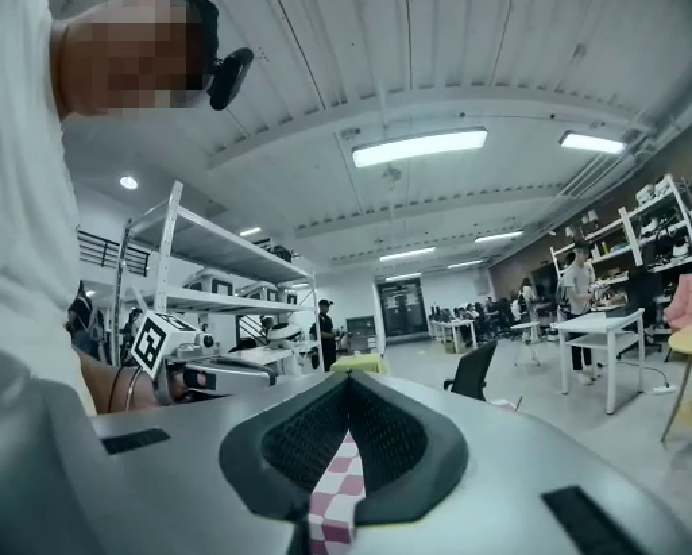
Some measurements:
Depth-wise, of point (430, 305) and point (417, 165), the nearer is point (417, 165).
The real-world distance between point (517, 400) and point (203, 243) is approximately 3.46 m.
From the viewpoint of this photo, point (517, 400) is 1.74 m away.
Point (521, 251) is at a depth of 4.42 m.
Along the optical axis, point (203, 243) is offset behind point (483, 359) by 0.22 m.
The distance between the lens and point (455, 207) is 2.95 m.
